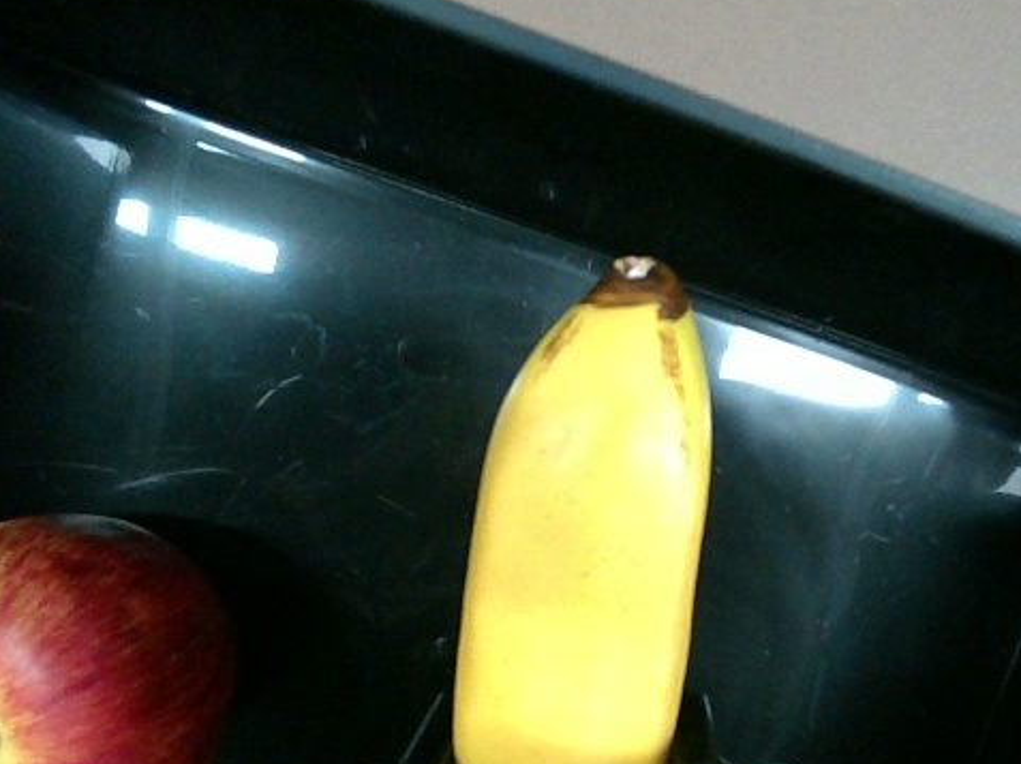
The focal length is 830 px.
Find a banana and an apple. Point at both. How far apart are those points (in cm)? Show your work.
Banana: pixel (593, 499), depth ≈ 12.8 cm
Apple: pixel (80, 634), depth ≈ 14.6 cm
Gap in the image plane ≈ 9.5 cm
Depth gap = 14.6 - 12.8 = 1.8 cm
Distance = sqrt(gap in the image plane^2 + depth gap^2) = sqrt(9.5^2 + 1.8^2) = 9.7 cm
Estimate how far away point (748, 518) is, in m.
0.22
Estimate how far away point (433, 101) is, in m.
0.14
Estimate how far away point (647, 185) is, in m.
0.15
